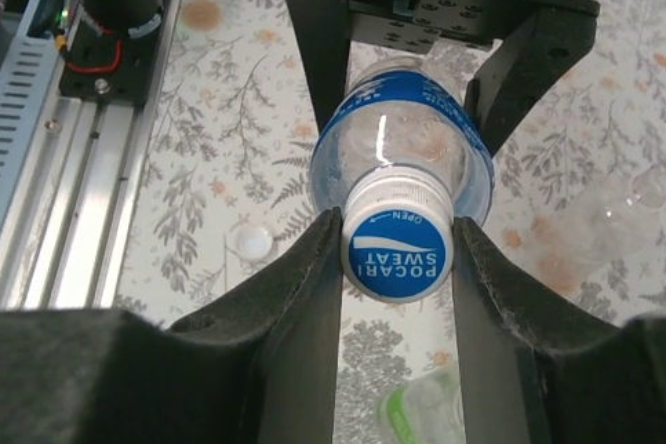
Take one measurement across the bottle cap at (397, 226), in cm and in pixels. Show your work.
Physical size ≈ 3.6 cm
Edge pixels: (397, 167), (397, 302)
Size in the image = 302 - 167 = 135 px
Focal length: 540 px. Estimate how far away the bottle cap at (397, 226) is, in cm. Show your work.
Distance = focal length × physical size / size in the image = 540 × 3.6 / 135 = 14.4 cm
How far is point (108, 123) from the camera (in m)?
0.473
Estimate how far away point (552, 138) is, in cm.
59.7
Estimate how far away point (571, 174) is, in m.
0.580
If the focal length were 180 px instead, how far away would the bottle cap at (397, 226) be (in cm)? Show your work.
Distance = focal length × physical size / size in the image = 180 × 3.6 / 135 = 4.8 cm
